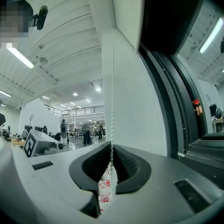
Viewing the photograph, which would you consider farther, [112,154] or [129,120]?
[129,120]

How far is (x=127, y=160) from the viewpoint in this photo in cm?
6.7

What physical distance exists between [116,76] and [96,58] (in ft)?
5.031

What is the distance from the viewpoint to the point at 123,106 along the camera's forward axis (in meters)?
0.267

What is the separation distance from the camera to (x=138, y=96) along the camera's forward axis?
268mm

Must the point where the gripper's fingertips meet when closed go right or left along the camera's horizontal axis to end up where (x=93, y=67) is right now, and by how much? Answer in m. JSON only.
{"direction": "left", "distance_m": 0.505}

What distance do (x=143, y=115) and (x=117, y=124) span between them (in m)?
0.109

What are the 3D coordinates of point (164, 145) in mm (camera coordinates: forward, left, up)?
(207, -209, -132)

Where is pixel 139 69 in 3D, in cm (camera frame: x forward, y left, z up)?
(30.1, -14.5, 22.6)

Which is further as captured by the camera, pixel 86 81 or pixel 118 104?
pixel 86 81

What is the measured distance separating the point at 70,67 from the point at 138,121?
2078mm

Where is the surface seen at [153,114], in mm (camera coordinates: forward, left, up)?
(242, -169, -10)

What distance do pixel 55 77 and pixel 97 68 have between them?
141.4 cm

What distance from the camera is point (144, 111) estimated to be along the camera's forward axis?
0.822ft

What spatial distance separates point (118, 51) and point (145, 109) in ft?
1.421

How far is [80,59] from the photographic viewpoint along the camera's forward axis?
48.91 inches

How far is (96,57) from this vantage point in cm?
127.7

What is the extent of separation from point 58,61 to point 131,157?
2148mm

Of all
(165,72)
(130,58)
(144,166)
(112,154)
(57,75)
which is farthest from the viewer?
(57,75)

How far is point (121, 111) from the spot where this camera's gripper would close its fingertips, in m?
0.172

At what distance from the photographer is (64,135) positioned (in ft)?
10.039

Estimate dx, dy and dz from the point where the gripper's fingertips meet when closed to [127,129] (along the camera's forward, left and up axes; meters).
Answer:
(0.139, -0.065, -0.013)

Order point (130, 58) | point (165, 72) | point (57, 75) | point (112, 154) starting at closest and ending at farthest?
point (112, 154)
point (165, 72)
point (130, 58)
point (57, 75)

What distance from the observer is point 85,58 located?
4.130ft

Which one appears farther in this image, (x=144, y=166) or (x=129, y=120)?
(x=129, y=120)

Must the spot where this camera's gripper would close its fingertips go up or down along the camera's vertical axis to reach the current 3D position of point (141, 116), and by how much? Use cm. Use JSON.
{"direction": "up", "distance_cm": 3.6}

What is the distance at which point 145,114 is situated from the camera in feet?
0.813
